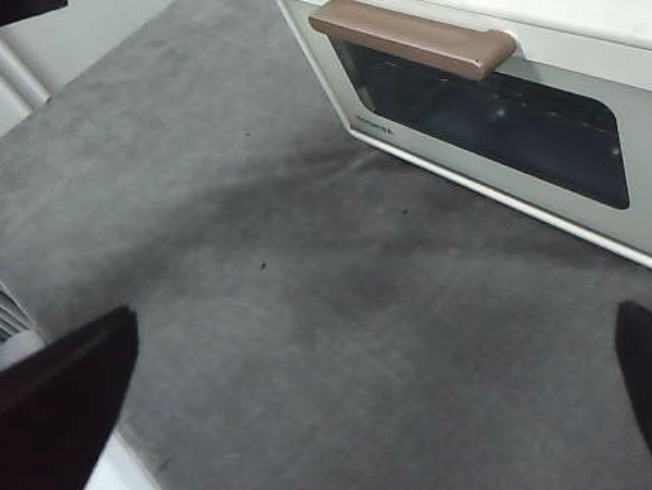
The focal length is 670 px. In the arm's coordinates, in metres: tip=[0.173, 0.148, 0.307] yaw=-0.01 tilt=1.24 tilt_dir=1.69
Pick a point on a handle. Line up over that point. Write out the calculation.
Handle: at (472, 54)
Going straight down, the gripper lands: below the picture
Offset right in the picture ≈ 0.017 m
Offset up in the picture ≈ 0.208 m
Picture right, in the arm's axes = (cos(yaw), sin(yaw)) = (cos(-0.01), sin(-0.01)) = (1.000, -0.010)
Picture up, in the arm's axes = (-sin(yaw), cos(yaw)) = (0.010, 1.000)
Move = offset right × picture right + offset up × picture up = 0.017 × (1.000, -0.010) + 0.208 × (0.010, 1.000) = (0.019, 0.208) m
Target = tip + move = (0.173, 0.148) + (0.019, 0.208) = (0.192, 0.356) m
Length of the move = √(0.019² + 0.208²) = 0.209 m
Lined up already (within 0.02 m)? 0.209 ≥ 0.02, so no
